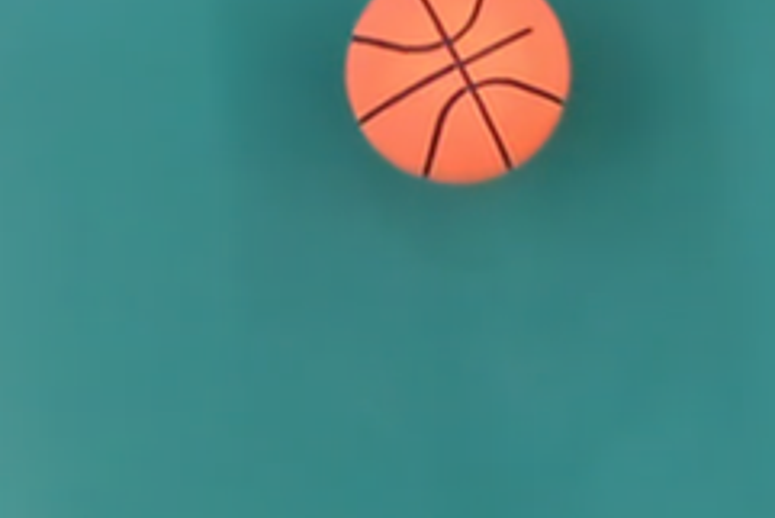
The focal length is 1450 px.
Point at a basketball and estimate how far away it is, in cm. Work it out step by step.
Position in the image: (458, 72)
Opposite edges: (345, 70), (570, 70)
Span in the image = 570 - 345 = 225 px
Physical span ~ 6.0 cm
Depth = focal length * physical span / span in the image = 1450 * 6.0 / 225 = 38.7 cm
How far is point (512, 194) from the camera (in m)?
0.429
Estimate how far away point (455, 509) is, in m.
0.435
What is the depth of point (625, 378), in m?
0.433
